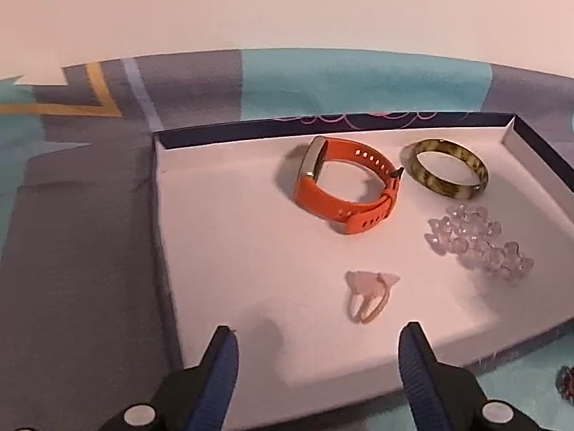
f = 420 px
**Question:** In this image, is the orange watch narrower than 30 mm?
[A] No [B] Yes
**Answer:** [A] No

**Question:** Let me know the depth of the orange watch.
[A] 411 mm [B] 124 mm [C] 226 mm
**Answer:** [C] 226 mm

